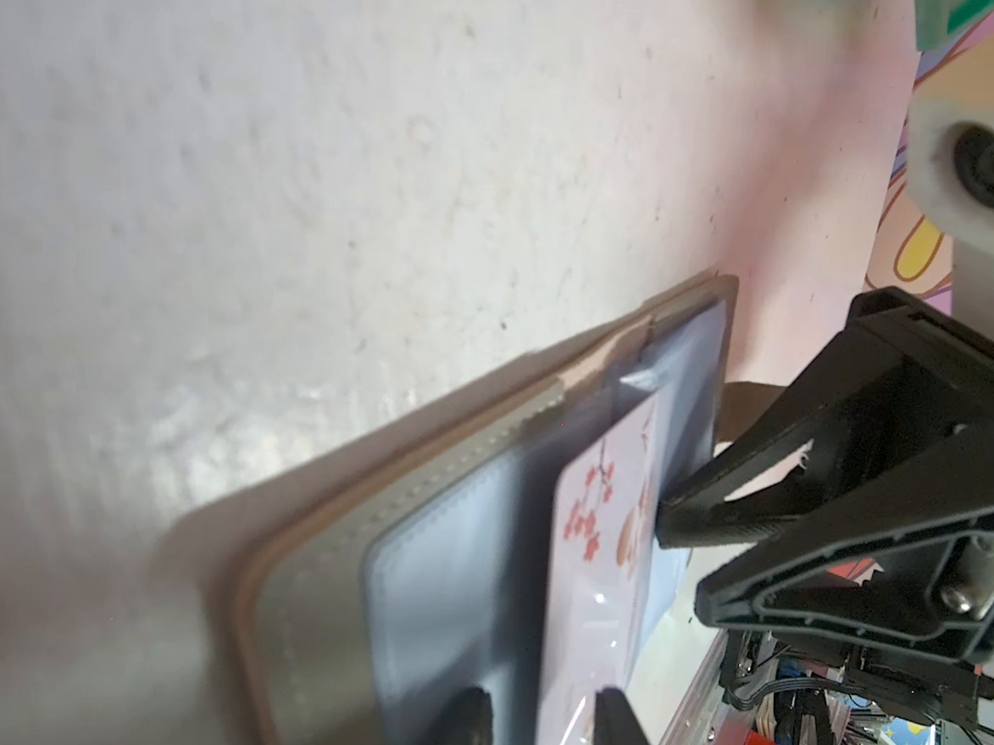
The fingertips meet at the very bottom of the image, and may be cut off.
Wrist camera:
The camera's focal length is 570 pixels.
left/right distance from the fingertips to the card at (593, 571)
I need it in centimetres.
right 1.2 centimetres
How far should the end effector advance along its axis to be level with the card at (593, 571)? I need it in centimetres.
roughly 2.8 centimetres
